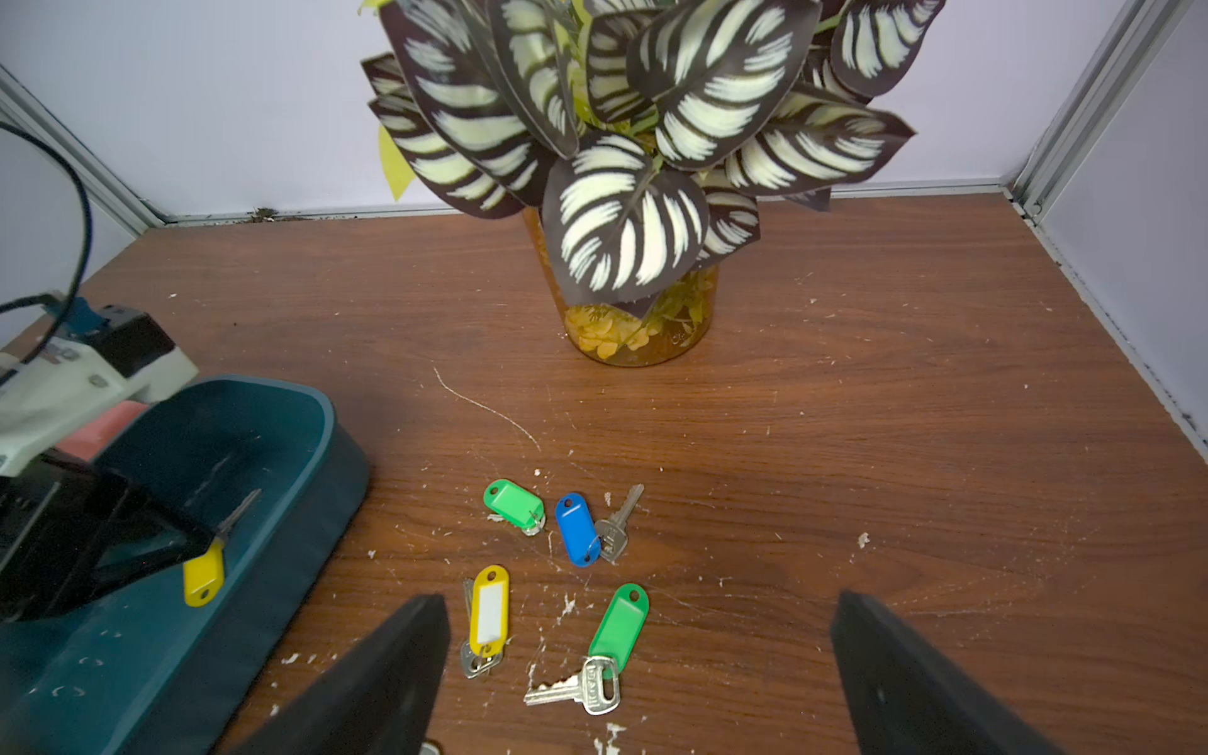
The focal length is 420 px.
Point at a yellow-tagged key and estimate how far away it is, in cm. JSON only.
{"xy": [488, 609], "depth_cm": 26.5}
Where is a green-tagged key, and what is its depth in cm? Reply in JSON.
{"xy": [623, 622], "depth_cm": 25.4}
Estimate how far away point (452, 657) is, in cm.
25.5
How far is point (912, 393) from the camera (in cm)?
33.0
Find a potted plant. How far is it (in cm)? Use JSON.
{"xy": [618, 119], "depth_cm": 15.8}
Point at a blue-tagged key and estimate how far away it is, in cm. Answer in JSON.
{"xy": [581, 538], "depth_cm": 28.5}
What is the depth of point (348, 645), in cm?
26.5
